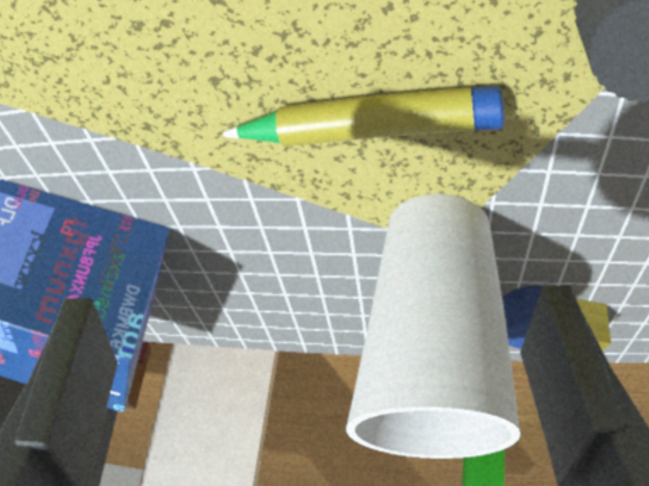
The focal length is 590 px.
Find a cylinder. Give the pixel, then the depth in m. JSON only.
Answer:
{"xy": [519, 313], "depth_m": 0.300}

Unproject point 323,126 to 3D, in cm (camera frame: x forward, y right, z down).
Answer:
(20.9, 0.0, -4.1)

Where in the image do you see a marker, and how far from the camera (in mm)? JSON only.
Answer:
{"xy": [379, 116], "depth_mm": 203}

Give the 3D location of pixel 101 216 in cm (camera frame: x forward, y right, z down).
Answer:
(28.8, -11.4, -1.4)

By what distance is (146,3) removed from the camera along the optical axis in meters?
0.186

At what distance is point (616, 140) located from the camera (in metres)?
0.213

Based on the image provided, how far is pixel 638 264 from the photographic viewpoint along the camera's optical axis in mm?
277

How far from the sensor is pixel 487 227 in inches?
9.99

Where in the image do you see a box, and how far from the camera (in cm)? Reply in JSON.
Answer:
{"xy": [45, 268], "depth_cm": 26.4}

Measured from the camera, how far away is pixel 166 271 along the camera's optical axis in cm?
33.8

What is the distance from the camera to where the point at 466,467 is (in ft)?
8.079

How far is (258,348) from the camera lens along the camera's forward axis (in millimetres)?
413

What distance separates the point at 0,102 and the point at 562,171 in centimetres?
24.4

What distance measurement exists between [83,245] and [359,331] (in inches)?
7.07

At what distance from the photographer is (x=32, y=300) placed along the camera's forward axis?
0.253 meters

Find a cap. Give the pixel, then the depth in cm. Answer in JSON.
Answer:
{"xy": [642, 30], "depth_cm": 14.6}

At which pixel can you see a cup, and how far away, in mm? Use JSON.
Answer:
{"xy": [436, 339], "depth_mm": 206}
